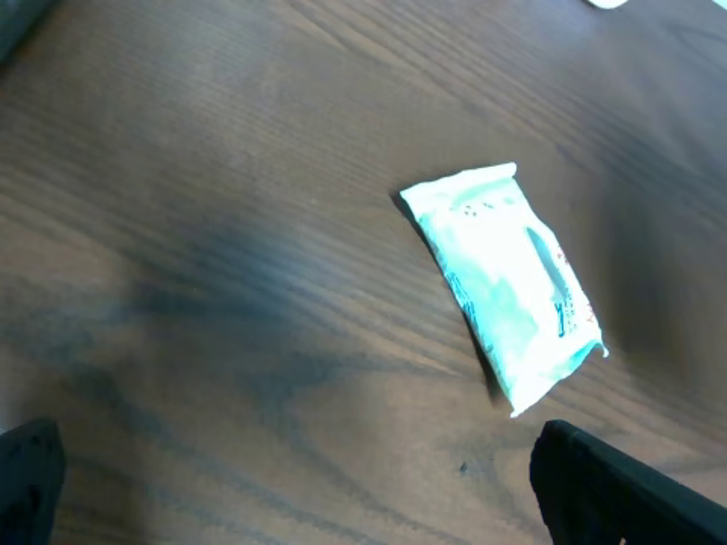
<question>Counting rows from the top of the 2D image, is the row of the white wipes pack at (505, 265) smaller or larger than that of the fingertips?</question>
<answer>Smaller.</answer>
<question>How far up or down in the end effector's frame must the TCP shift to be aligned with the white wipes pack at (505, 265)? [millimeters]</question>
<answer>down by 32</answer>
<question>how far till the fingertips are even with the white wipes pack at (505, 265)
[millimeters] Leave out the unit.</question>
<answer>152</answer>
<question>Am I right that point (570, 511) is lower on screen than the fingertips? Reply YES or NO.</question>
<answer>YES.</answer>
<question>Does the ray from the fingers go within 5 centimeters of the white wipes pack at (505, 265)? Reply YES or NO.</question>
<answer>NO.</answer>
